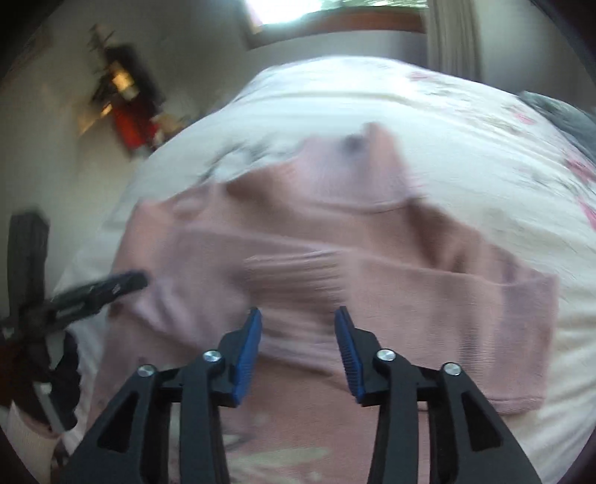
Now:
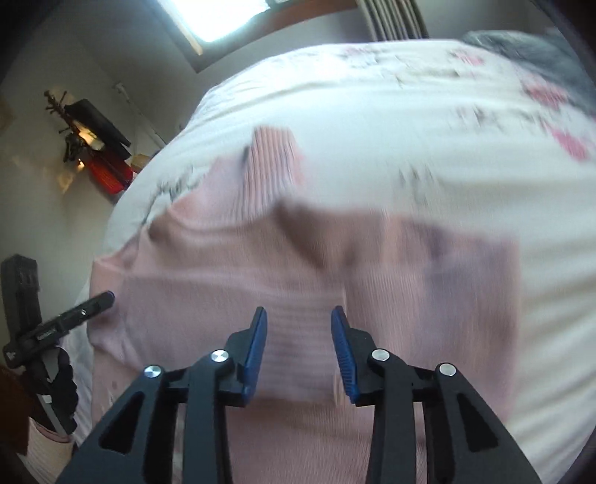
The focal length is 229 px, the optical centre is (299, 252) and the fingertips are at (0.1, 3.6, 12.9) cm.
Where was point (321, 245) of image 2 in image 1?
[440, 247]
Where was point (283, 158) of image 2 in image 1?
[398, 160]
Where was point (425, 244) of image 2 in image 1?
[503, 270]
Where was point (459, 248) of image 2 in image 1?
[523, 280]
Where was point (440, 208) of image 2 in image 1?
[513, 244]
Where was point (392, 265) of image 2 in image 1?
[480, 279]
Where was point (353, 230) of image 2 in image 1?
[465, 242]
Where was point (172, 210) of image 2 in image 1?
[272, 171]
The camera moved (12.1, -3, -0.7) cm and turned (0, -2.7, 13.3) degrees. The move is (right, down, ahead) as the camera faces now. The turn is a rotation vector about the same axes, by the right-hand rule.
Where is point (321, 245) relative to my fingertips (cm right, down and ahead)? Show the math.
Match in image 1: (440, 247)
Lens distortion: too large to triangulate
Estimated depth ≈ 19.2 cm
Right of the camera = (x - centre x) * depth / focal length = (321 - 299) * 19.2 / 229 = 1.8 cm
Down from the camera = (y - centre y) * depth / focal length = (245 - 252) * 19.2 / 229 = -0.6 cm
Offset = (right, down, depth) - fingertips = (1.8, -0.6, 19.2) - (0.1, 3.6, 12.9) = (1.7, -4.2, 6.3) cm
If I closed now, would that point be between the fingertips? no
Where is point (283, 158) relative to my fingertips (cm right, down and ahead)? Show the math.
Match in image 1: (398, 160)
Lens distortion: too large to triangulate
Estimated depth ≈ 25.0 cm
Right of the camera ≈ -1.9 cm
Down from the camera ≈ -11.0 cm
Offset = (right, down, depth) - fingertips = (-1.9, -11.0, 25.0) - (0.1, 3.6, 12.9) = (-2.0, -14.6, 12.1) cm
If I closed now, would that point be between the fingertips? no
